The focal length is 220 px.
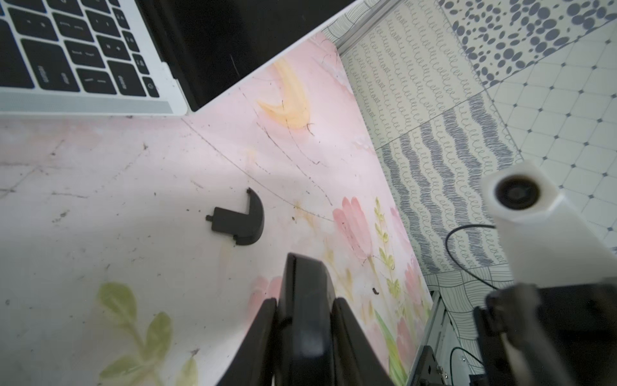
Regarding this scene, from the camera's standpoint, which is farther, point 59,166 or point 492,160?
point 492,160

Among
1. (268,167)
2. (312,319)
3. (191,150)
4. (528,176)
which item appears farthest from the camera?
(268,167)

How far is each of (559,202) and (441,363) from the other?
435mm

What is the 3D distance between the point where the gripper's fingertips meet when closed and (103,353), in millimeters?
110

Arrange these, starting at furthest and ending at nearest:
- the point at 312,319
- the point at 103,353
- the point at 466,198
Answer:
the point at 466,198, the point at 103,353, the point at 312,319

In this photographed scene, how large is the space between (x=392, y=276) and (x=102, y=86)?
449 millimetres

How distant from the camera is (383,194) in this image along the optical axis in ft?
1.704

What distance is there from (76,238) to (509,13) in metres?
0.780

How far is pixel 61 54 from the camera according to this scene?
136 mm

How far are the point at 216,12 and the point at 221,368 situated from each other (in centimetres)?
25.5

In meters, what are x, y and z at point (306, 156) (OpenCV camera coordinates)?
(0.003, -0.045, 0.326)

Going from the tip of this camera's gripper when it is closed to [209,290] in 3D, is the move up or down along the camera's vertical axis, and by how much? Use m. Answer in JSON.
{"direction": "down", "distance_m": 0.021}

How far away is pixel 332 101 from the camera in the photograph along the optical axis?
481mm

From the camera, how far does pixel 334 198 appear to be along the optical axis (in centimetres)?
34.3

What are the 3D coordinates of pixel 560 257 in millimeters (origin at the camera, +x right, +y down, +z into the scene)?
(157, 40, 132)

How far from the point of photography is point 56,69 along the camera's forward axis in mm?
131

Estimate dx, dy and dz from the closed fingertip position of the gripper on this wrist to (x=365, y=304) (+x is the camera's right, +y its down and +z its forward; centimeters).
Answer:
(8.4, 10.2, 20.7)

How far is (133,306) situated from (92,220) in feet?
0.174

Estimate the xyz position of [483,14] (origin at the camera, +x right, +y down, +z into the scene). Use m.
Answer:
(0.418, -0.377, 0.503)

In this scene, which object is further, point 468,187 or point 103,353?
point 468,187

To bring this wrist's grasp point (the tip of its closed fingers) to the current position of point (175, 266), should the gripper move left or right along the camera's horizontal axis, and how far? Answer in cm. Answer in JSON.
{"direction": "left", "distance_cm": 9.0}

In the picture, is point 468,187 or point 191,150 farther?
point 468,187

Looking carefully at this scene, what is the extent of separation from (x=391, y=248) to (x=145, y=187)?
425 millimetres

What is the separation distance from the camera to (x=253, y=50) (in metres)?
0.174

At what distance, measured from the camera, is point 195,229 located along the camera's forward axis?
16.8 cm

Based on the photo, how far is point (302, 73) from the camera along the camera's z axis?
0.420 metres

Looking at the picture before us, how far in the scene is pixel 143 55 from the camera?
0.176 meters
